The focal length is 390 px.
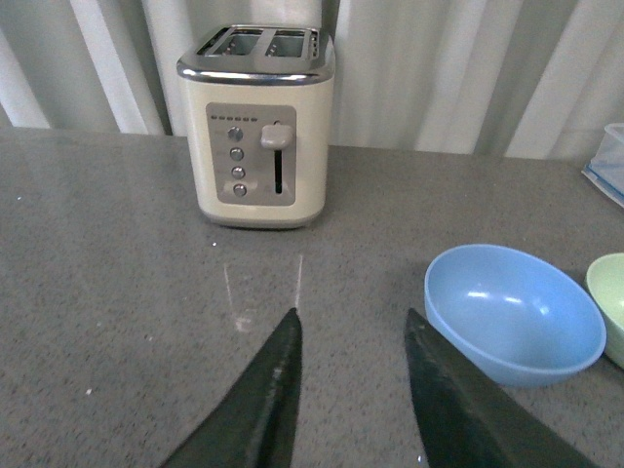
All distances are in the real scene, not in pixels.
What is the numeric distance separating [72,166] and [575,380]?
2.257ft

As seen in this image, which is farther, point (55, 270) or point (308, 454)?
point (55, 270)

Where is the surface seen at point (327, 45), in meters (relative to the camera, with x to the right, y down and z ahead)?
(0.017, -0.221, 0.440)

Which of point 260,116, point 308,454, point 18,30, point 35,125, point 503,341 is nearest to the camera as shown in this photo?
point 308,454

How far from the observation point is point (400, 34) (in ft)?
1.814

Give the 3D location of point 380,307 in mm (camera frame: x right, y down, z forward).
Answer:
(66, 65, 374)

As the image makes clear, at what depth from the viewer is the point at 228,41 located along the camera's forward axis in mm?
460

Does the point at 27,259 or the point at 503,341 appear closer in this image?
the point at 503,341

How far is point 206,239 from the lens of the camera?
455 millimetres

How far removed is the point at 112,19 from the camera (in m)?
0.555

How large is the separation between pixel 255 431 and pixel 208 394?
258 millimetres

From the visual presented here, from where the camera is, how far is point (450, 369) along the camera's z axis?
0.075 m

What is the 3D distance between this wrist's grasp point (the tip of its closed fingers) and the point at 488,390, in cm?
4.0

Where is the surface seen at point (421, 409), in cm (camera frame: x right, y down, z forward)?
(2.4, 3.7, 8.5)

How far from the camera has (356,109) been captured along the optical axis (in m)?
0.620

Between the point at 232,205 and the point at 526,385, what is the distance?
0.319m

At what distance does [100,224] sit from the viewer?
18.60 inches

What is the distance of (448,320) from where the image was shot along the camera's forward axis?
35.1cm

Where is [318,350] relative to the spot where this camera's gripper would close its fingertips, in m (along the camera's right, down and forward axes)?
(-0.003, 0.073, 0.229)

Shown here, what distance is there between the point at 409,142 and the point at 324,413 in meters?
0.507

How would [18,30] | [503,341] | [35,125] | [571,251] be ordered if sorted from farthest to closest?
[35,125]
[18,30]
[571,251]
[503,341]

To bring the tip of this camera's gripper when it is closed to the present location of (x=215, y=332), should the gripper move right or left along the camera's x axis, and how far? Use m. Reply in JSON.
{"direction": "left", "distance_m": 0.093}

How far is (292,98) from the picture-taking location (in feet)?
1.176

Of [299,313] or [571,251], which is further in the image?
[571,251]

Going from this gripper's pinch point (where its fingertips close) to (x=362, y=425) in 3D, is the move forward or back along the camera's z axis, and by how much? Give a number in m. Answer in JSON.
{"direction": "forward", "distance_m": 0.176}

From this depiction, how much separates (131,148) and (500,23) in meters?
0.597

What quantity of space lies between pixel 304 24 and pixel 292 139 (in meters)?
0.277
